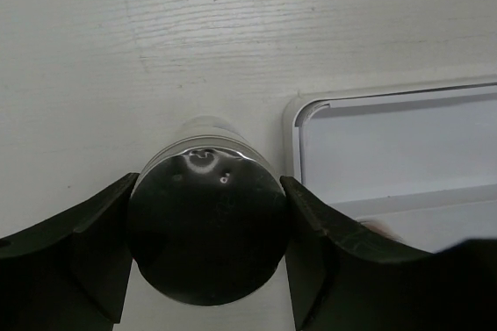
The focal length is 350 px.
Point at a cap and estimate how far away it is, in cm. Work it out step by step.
Position in the image: (209, 225)
Endpoints: (147, 281), (266, 162)
Size in pixels = √((266 - 147)² + (281 - 162)²) = 168 px
Physical size ≈ 5.6 cm
Depth = focal length · physical size / size in pixels = 350 · 5.6 / 168 = 11.7 cm
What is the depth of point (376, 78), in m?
0.265
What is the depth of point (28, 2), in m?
0.247
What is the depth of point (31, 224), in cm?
27.0
